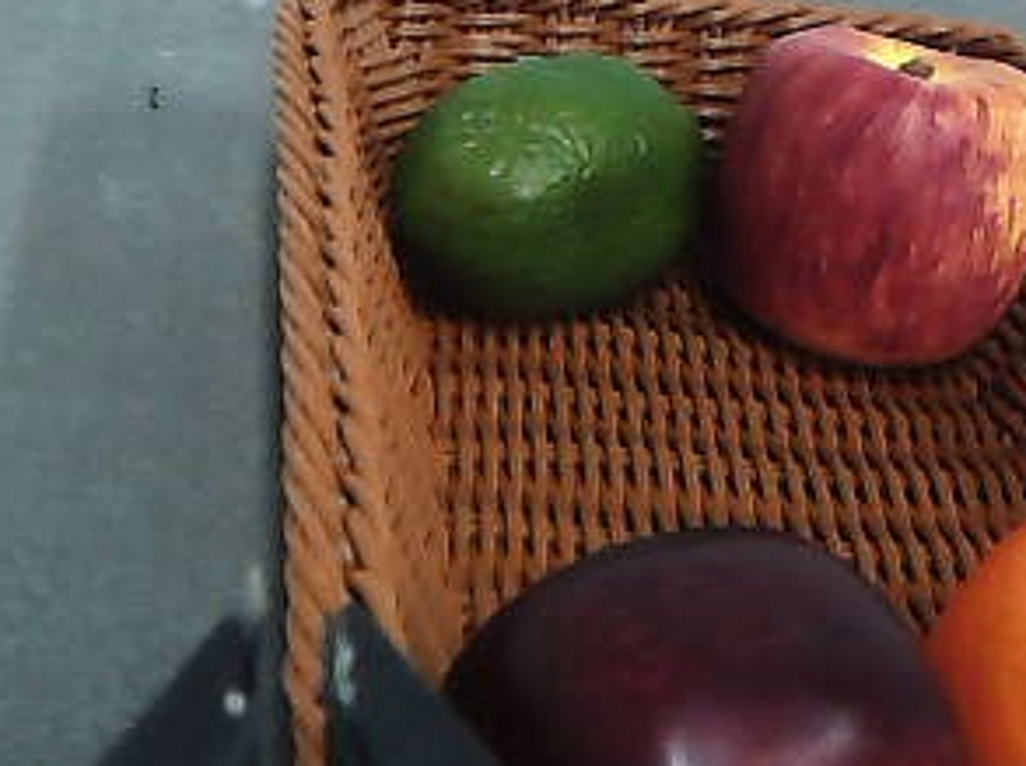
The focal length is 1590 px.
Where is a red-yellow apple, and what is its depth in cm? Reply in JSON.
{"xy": [884, 194], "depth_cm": 32.8}
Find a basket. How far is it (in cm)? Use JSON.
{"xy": [463, 456], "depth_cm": 32.2}
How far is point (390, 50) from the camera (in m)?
0.397
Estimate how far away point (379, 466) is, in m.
0.234
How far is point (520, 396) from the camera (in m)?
0.342
